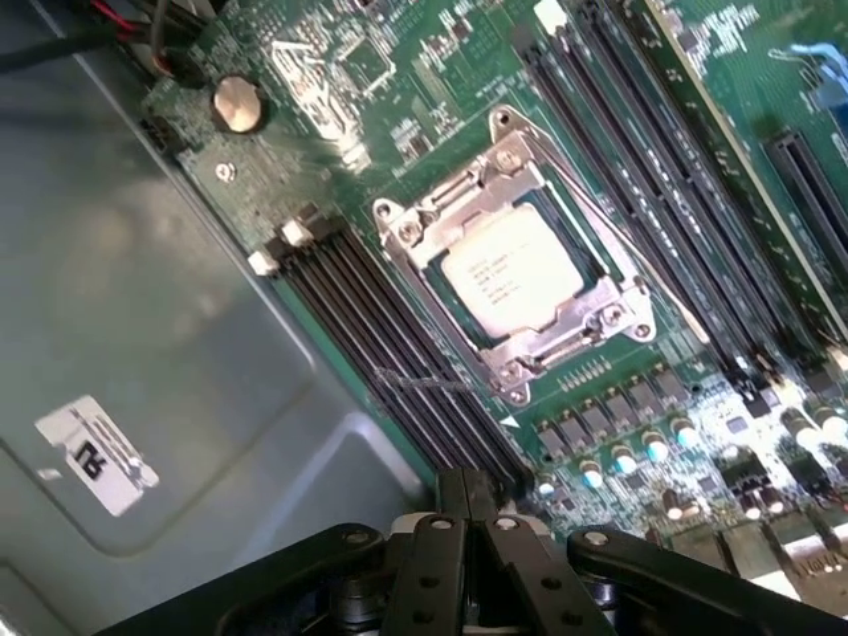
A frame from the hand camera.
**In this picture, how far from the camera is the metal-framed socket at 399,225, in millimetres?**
Estimated at 204 millimetres.

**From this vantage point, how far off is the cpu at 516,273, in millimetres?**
It's about 197 millimetres away.

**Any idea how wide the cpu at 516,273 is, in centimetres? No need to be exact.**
Close to 4 centimetres.

